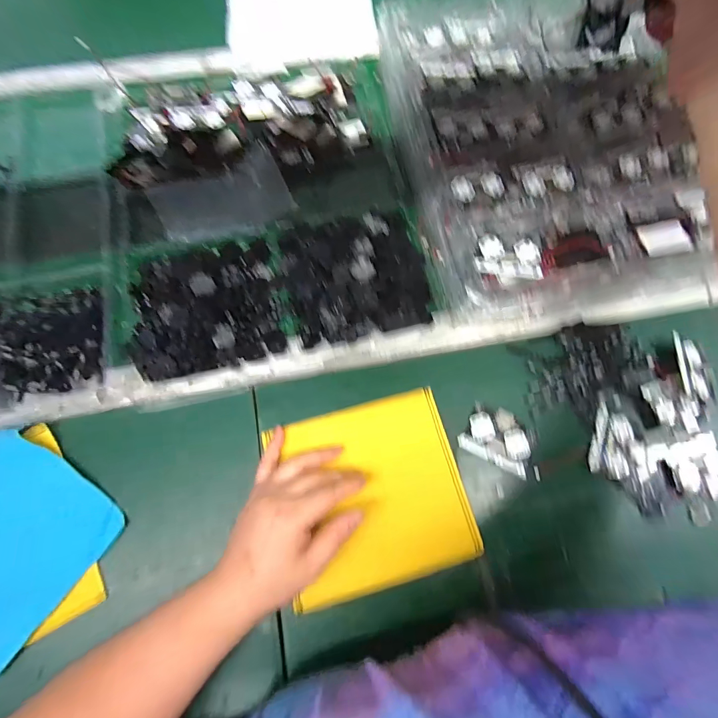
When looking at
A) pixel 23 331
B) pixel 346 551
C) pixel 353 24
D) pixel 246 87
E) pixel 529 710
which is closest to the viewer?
pixel 529 710

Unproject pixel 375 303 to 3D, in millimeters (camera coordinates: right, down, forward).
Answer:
(18, -58, 387)

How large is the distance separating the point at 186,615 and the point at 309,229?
14.17 inches

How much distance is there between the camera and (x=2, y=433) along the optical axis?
1.164 feet

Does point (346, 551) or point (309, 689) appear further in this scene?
point (346, 551)

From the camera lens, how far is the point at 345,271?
382mm

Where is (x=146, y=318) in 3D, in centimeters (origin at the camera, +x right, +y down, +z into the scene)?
(-21.2, -4.1, 37.0)

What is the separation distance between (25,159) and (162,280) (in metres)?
0.27

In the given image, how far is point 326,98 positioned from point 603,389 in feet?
1.55

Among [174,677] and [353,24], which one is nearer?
[174,677]

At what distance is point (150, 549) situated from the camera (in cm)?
33.5

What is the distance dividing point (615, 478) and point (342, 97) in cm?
55.0

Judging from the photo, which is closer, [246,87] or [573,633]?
[573,633]

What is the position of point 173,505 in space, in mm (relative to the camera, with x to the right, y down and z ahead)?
(-174, 137, 349)

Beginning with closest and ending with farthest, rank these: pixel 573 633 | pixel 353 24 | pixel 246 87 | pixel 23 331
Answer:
pixel 573 633
pixel 23 331
pixel 246 87
pixel 353 24

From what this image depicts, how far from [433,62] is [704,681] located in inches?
23.05

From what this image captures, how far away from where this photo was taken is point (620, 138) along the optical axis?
1.367 ft

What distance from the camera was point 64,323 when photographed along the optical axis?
0.37 m

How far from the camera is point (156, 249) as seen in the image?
0.42 m

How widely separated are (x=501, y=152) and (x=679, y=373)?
294 millimetres

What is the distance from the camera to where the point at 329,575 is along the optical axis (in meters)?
0.33

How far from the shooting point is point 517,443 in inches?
14.03

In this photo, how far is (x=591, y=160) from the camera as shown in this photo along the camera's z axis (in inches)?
16.02
